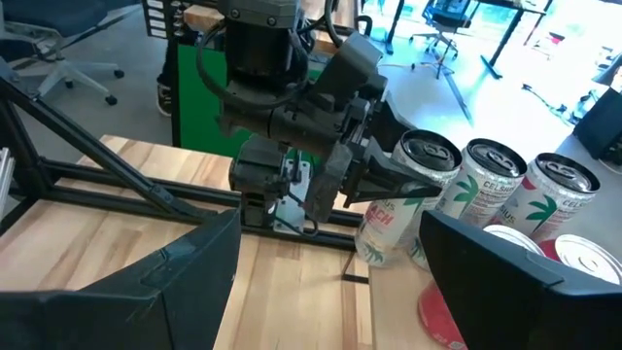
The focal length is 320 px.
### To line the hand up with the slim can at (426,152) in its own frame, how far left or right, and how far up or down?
Move 0.090 meters to the right and 0.024 meters down.

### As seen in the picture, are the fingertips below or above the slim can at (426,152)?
The fingertips appear below the slim can at (426,152) in the picture.

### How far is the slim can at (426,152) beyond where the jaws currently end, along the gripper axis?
The slim can at (426,152): 0.164 meters.

